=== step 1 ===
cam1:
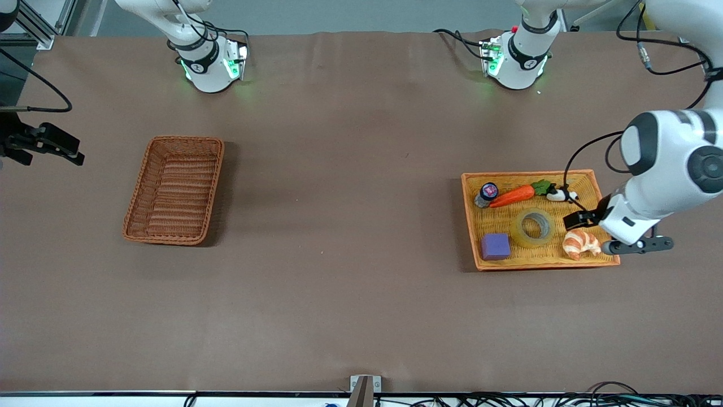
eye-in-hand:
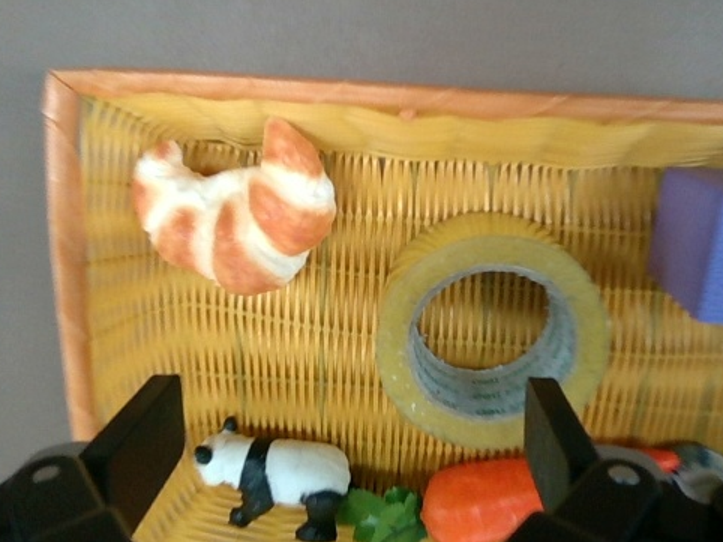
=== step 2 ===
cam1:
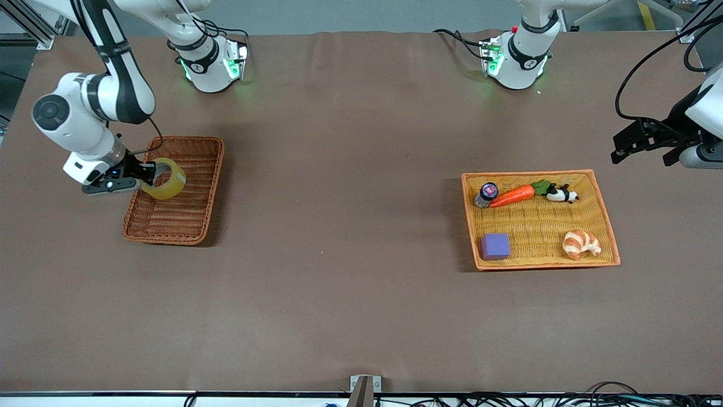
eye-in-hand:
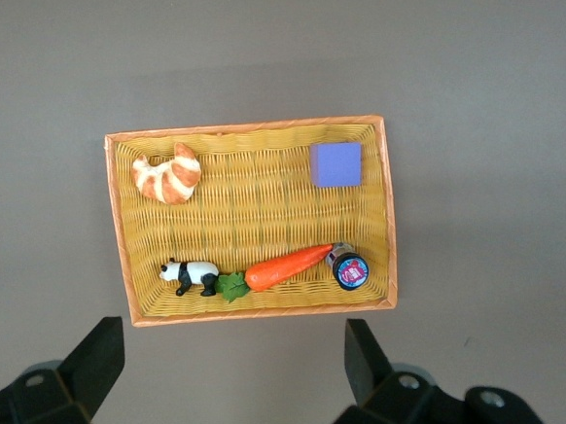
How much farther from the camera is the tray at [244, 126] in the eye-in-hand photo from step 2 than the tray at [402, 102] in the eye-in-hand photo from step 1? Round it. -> 11 in
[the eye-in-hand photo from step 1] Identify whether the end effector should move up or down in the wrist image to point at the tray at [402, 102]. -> up
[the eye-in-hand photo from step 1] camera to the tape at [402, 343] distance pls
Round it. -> 11 in
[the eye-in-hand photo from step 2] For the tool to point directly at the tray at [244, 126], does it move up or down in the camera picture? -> up
